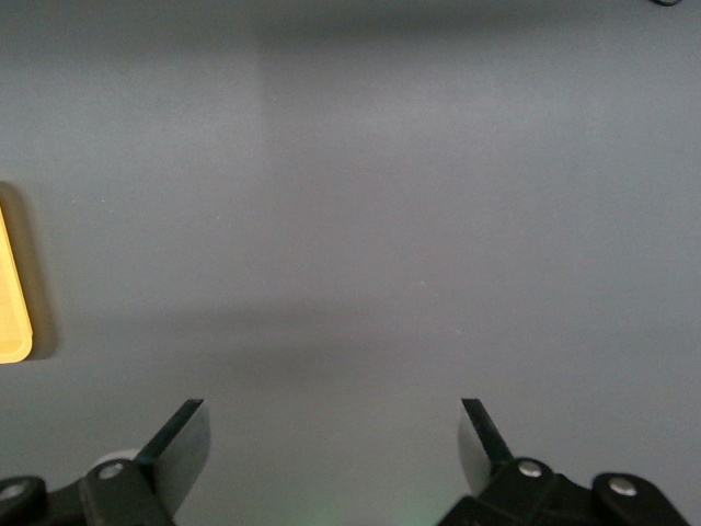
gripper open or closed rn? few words open, fingers apart
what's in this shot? A mostly bare grey surface with two black gripper fingers at the bottom, part of a yellow object at the left edge and a bit of something dark in the top right corner.
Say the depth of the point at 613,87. From the look of it, the point at 613,87 is 523 mm from the camera.
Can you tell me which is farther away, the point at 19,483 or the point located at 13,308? Depth comparison of the point at 19,483 and the point located at 13,308: the farther is the point located at 13,308.
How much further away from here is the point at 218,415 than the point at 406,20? The additional distance from the camera to the point at 218,415, beyond the point at 406,20, is 120 mm.
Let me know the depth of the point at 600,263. The scene depth at the point at 600,263 is 567 mm.
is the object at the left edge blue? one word Yellow
